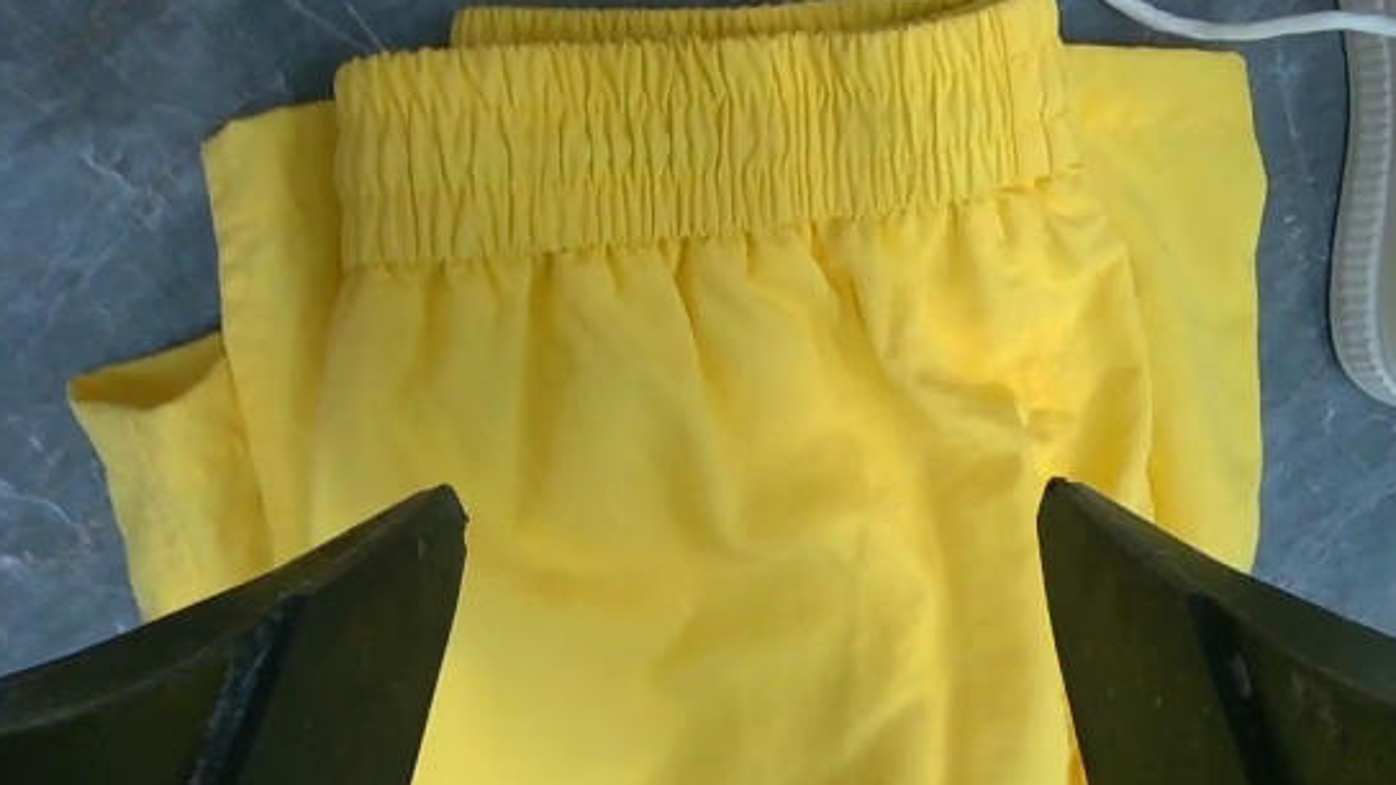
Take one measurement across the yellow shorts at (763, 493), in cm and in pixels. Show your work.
True size ~ 33.9 cm
Edges: (118, 520), (1259, 474)
Size in pixels = sqrt((1259 - 118)**2 + (520 - 474)**2) = 1142 px
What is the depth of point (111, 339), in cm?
25.2
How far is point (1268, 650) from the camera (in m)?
0.087
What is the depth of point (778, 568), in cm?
29.6
